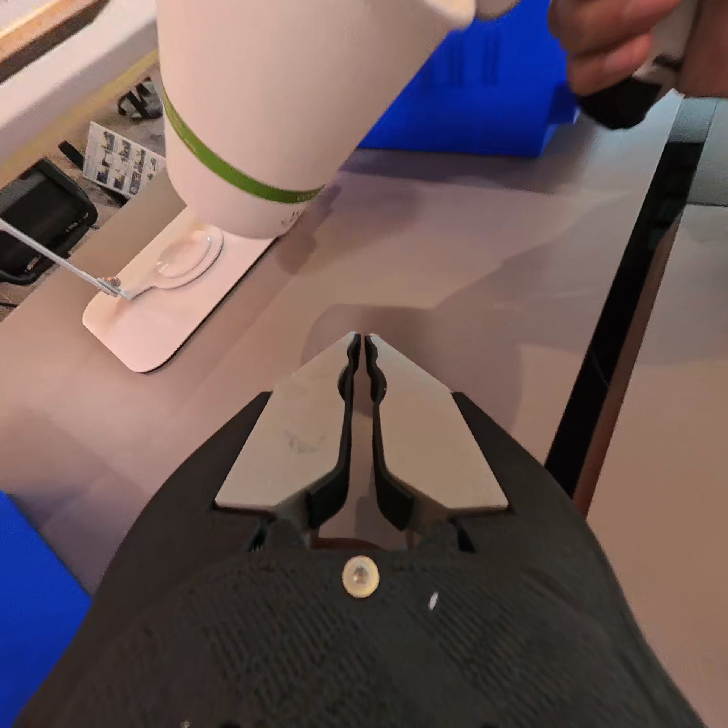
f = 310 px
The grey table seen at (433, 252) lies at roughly 23 cm from the camera.
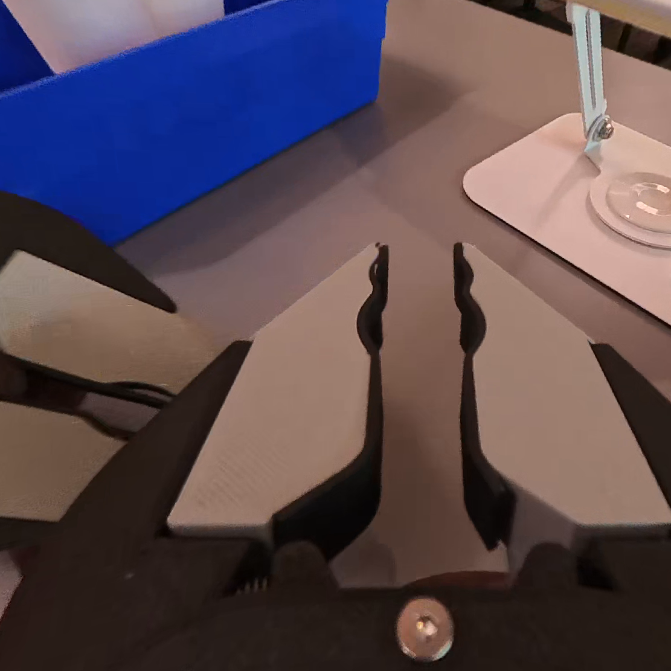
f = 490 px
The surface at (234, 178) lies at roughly 35 cm from the camera.
